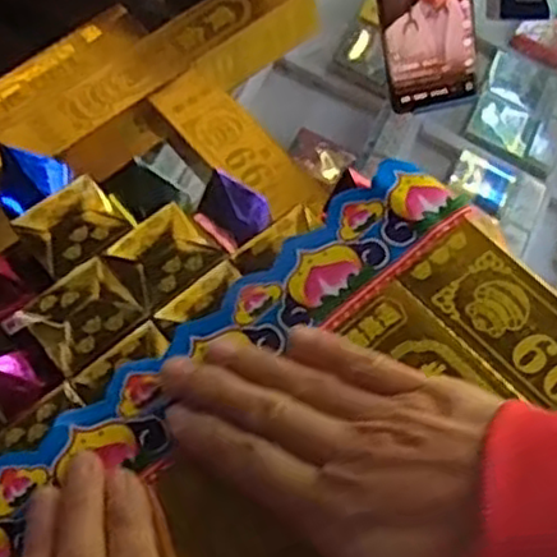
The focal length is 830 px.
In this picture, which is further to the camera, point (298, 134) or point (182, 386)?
point (298, 134)

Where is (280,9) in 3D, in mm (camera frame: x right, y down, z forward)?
(3, -178, 568)

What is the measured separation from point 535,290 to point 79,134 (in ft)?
1.061

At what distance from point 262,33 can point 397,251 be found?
0.273 m

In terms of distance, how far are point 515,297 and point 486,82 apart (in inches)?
21.12

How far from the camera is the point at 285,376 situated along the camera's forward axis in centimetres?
31.5

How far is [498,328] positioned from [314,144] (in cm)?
43.7

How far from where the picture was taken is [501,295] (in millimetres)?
331

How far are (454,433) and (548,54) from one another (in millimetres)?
641

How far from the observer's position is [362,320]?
0.336 m

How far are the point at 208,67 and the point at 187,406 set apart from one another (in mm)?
303

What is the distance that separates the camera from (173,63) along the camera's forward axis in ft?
1.832

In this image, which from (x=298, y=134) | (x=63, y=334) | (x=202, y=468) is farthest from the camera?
(x=298, y=134)

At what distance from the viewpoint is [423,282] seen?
0.339 meters

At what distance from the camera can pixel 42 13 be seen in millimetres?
1509

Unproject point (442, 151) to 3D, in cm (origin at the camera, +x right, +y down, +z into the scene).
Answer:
(15.3, -11.7, 76.4)

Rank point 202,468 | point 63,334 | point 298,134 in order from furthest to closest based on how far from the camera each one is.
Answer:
1. point 298,134
2. point 63,334
3. point 202,468

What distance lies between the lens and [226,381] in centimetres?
31.9

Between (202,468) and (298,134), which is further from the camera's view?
(298,134)

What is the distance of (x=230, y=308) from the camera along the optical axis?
0.352 metres

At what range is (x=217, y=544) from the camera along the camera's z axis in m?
0.302

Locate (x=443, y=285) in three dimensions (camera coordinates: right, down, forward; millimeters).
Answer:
(69, 3, 337)

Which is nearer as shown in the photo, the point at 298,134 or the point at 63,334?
the point at 63,334
